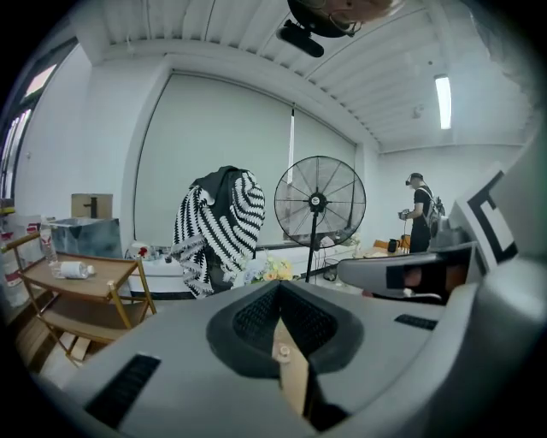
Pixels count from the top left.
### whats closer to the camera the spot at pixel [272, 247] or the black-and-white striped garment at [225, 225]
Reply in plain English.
I'd say the black-and-white striped garment at [225, 225].

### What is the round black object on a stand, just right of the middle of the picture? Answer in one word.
Fan

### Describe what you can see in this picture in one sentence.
A wide fisheye view of a white room shows a striped garment draped over something, a large standing fan, a wooden shelf cart on the left and a person in dark clothes on the right, with gripper parts in the foreground.

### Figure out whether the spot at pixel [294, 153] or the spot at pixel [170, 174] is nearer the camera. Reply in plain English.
Should be the spot at pixel [170, 174].

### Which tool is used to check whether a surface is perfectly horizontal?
A spirit level

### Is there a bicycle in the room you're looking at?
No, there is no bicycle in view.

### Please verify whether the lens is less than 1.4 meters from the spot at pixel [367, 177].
No.

